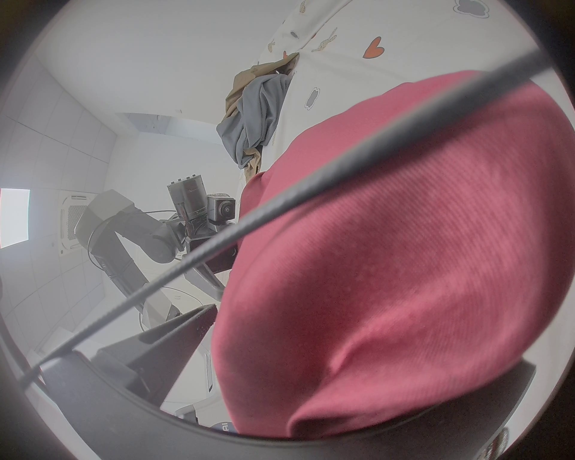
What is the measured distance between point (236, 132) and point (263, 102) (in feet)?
0.419

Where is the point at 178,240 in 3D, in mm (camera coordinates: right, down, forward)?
(-188, 16, 237)

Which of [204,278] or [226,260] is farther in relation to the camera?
[226,260]

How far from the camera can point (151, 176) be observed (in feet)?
7.177

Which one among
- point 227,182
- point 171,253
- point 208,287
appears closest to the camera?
point 208,287

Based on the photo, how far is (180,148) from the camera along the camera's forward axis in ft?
8.339

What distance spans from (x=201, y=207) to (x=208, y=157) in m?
3.340

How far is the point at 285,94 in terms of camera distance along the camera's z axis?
13.63 inches

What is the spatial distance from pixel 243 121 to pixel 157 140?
3509 millimetres

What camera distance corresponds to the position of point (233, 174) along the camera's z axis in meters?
3.032

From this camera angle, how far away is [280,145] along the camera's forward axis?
12.71 inches

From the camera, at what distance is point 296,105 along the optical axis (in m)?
0.276

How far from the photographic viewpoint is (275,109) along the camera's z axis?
1.170ft

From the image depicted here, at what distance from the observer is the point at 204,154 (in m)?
2.792

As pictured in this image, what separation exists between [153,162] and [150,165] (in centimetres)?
7.1

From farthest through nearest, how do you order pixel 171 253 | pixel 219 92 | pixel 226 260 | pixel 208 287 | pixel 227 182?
pixel 227 182, pixel 219 92, pixel 171 253, pixel 226 260, pixel 208 287

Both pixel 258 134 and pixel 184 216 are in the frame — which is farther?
pixel 258 134

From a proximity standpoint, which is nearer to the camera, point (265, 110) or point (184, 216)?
point (184, 216)

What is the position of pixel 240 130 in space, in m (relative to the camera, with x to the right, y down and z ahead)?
(-0.144, -0.310, 0.419)

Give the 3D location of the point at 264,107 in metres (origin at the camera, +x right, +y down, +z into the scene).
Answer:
(-0.061, -0.338, 0.356)

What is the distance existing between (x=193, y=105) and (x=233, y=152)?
1.702 meters

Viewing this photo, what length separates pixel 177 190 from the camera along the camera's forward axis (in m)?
0.194

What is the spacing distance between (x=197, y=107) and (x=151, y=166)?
5.671ft
